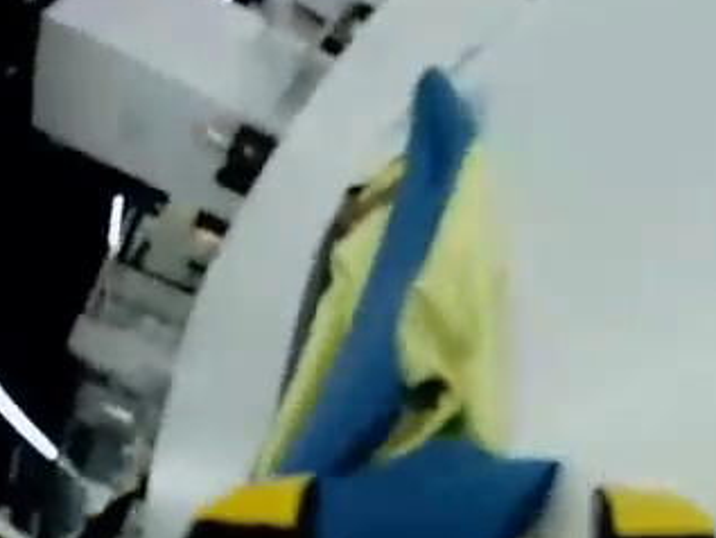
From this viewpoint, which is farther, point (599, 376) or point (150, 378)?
point (150, 378)

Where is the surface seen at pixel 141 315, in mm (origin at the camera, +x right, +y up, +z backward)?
(-2782, -580, -5576)

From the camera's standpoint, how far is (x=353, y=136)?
0.546 metres

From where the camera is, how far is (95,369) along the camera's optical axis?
5.102 meters

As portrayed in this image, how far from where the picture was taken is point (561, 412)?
0.464ft

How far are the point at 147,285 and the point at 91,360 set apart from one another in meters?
1.222

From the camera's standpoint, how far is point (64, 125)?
9.169 ft

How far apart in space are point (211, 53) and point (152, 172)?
0.917 metres

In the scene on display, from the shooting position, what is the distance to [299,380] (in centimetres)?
30.7

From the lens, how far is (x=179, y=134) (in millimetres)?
2790

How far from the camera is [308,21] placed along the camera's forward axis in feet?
7.662

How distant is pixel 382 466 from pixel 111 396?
594.2 centimetres

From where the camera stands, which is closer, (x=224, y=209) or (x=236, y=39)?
(x=236, y=39)

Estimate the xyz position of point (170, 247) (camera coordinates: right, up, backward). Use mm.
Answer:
(-2276, 246, -5408)

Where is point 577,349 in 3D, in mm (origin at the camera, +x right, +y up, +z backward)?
(73, -28, -146)

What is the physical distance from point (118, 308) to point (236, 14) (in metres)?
4.023

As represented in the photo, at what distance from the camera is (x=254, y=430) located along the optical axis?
1.495 feet

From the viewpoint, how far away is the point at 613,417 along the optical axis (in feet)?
0.401

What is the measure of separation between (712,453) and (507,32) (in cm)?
30.3

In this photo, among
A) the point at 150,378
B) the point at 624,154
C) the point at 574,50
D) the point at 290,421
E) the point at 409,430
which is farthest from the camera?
the point at 150,378

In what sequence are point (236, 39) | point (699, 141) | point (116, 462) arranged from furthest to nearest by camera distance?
point (116, 462) → point (236, 39) → point (699, 141)

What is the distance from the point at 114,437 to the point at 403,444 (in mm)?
5866

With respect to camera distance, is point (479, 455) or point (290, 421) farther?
point (290, 421)
